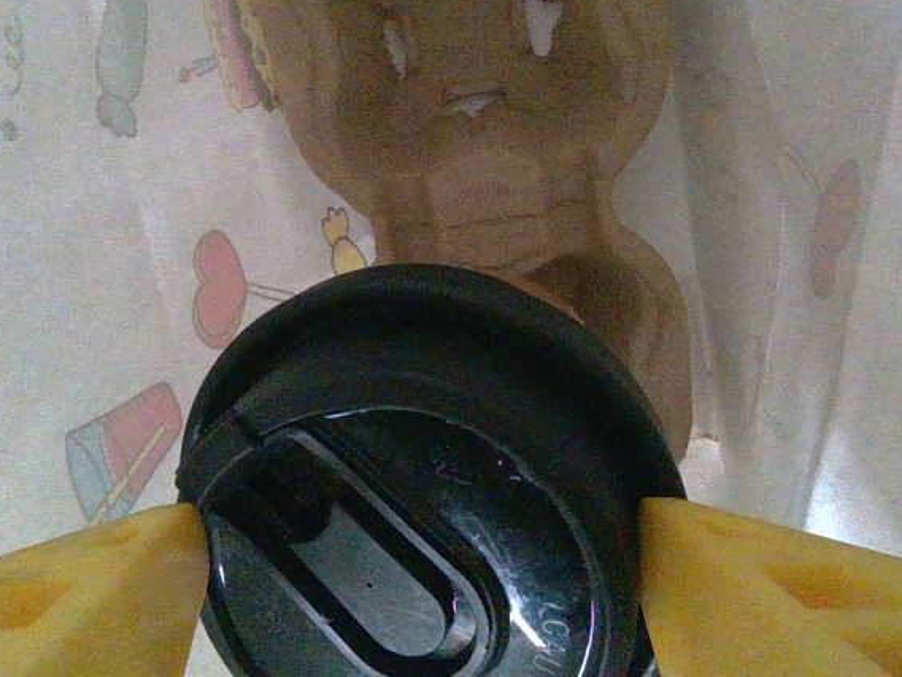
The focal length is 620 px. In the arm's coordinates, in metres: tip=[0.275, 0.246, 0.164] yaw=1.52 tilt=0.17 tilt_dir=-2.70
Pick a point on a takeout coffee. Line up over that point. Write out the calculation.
Takeout coffee: pixel (424, 455)
Going straight down, the gripper lands at: (420, 531)
Error right in the image ≈ 0.000 m
Error up in the image ≈ 0.015 m
Image right, in the arm's axes = (cos(yaw), sin(yaw)) = (cos(1.52), sin(1.52)) = (0.051, 0.999)
Image up, in the arm's axes = (-sin(yaw), cos(yaw)) = (-0.999, 0.051)
Move = error right · image right + error up · image up = 0.000 · (0.051, 0.999) + 0.015 · (-0.999, 0.051) = (-0.015, 0.001) m
New position = tip + move = (0.275, 0.246) + (-0.015, 0.001) = (0.260, 0.247) m
Distance to move = √((-0.015)² + 0.001²) = 0.015 m
Already lined up (within 0.02 m)? 0.015 < 0.02, so yes
